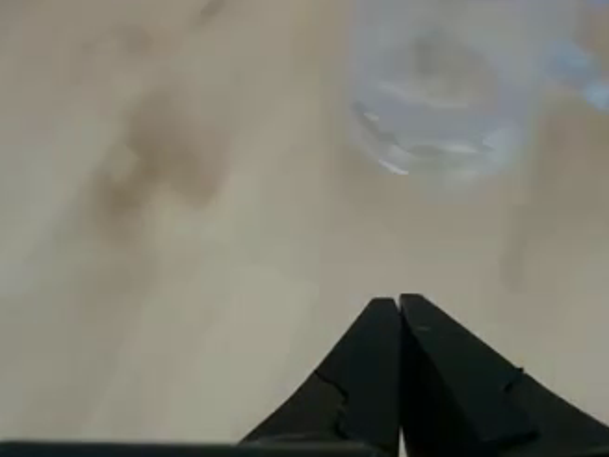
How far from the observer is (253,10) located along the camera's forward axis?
0.240m

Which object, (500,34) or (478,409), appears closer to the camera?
(478,409)

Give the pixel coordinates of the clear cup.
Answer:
(450, 64)

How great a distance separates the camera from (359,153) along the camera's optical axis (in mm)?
210

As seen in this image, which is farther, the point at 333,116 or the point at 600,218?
the point at 333,116

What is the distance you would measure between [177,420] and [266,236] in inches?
2.45

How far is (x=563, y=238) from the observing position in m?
0.193

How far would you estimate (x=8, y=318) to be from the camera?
0.626 ft

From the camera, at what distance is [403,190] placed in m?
0.203

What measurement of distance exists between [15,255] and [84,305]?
3.1 centimetres

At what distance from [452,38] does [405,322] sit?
16.9 centimetres

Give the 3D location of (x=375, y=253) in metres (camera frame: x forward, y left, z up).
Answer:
(0.193, -0.023, -0.008)

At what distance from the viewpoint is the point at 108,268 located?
0.196 metres

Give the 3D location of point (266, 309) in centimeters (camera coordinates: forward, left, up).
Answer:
(18.8, 1.2, -2.5)

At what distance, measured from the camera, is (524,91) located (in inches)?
8.53

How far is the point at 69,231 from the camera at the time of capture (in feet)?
0.665

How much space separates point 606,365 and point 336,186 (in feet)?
0.328

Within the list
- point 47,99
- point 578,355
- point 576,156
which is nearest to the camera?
point 578,355
